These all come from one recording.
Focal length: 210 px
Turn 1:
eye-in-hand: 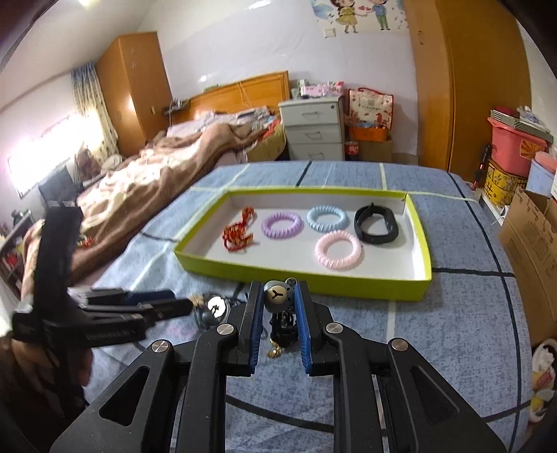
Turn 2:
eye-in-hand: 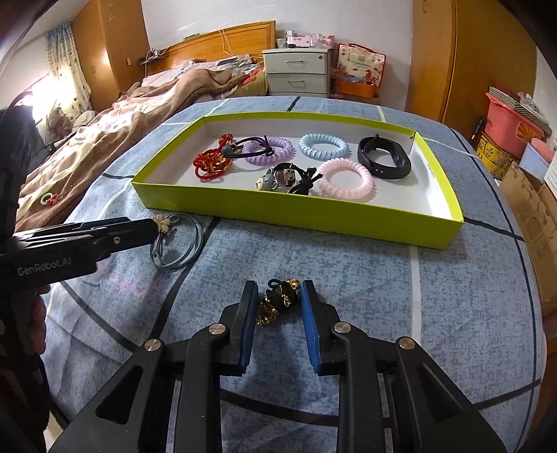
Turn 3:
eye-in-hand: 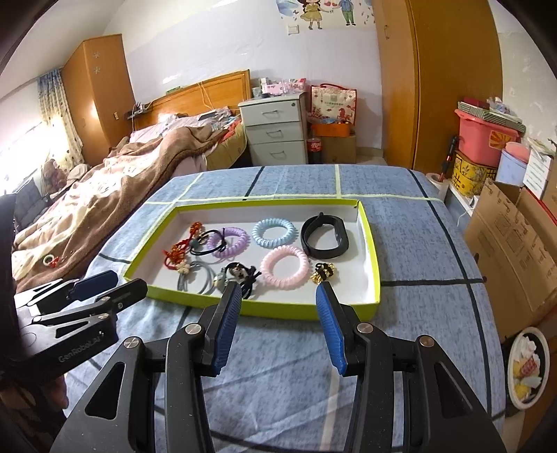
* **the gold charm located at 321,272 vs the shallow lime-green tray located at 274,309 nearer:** the shallow lime-green tray
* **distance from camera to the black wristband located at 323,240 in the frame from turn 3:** 25.5 cm
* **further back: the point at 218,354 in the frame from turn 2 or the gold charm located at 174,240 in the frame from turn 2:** the gold charm located at 174,240 in the frame from turn 2
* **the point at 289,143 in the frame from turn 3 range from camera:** 132.2 cm
